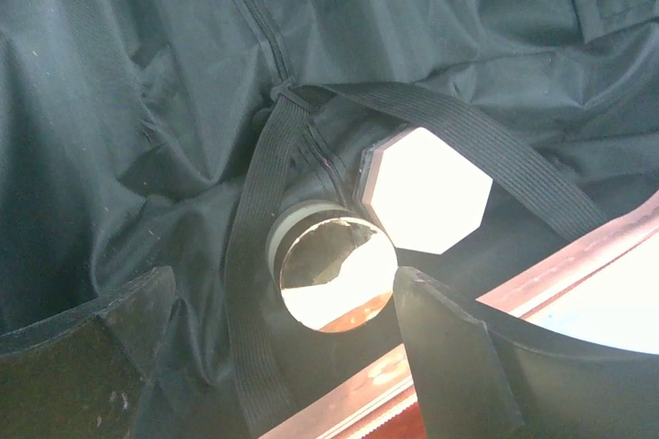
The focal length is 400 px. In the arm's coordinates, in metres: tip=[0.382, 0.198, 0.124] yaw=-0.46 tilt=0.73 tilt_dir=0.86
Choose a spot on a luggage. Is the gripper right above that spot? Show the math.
Luggage: at (89, 110)
Where the gripper would land: (257, 241)
Error right in the image ≈ -0.078 m
Error up in the image ≈ 0.066 m
Image right, in the arm's axes = (cos(yaw), sin(yaw)) = (cos(-0.46), sin(-0.46)) = (0.896, -0.444)
Image up, in the arm's axes = (-sin(yaw), cos(yaw)) = (0.444, 0.896)
Move = error right × image right + error up × image up = -0.078 × (0.896, -0.444) + 0.066 × (0.444, 0.896) = (-0.041, 0.094) m
Goal = tip + move = (0.382, 0.198) + (-0.041, 0.094) = (0.341, 0.292) m
Distance to move = √((-0.041)² + 0.094²) = 0.103 m
Lined up (within 0.02 m)? 0.103 ≥ 0.02, so no
